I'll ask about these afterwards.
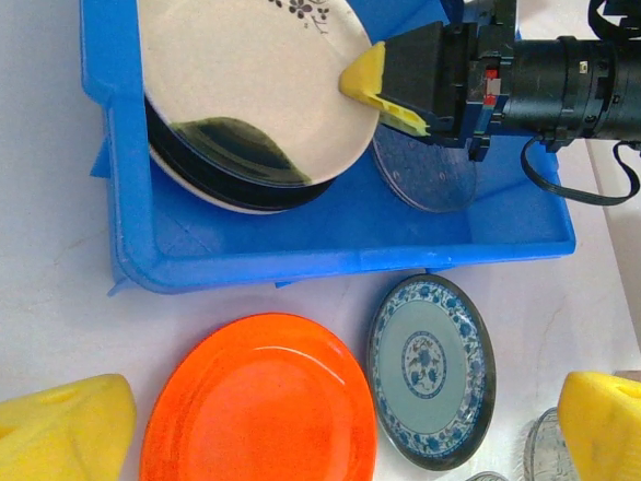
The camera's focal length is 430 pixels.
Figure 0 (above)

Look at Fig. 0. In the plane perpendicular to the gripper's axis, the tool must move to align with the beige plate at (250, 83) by 55mm left and 43mm up.
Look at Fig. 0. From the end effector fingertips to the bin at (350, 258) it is 118mm.
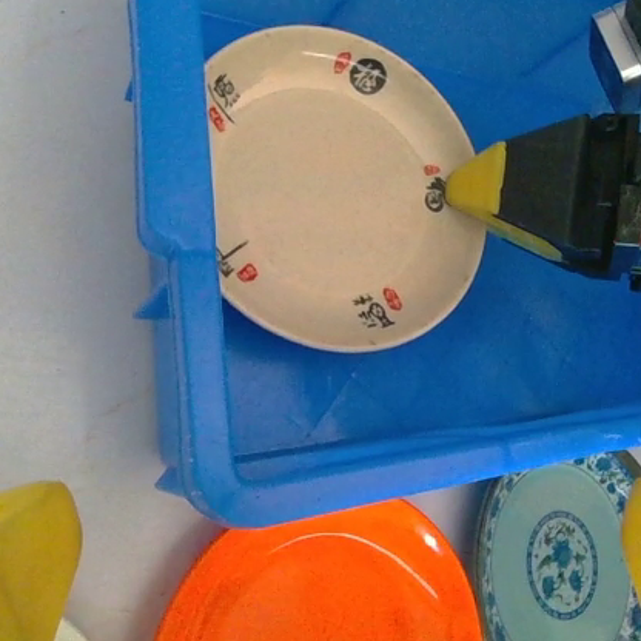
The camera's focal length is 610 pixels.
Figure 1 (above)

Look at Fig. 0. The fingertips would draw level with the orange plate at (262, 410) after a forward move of 117mm.
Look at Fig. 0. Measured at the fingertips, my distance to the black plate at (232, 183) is 172mm.
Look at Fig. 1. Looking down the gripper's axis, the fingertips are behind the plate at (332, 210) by 198mm.
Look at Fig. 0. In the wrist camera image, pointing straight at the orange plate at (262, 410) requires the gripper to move down.
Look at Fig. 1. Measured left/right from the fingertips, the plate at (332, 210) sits 7mm left.
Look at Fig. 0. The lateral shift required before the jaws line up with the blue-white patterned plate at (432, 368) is 75mm right.
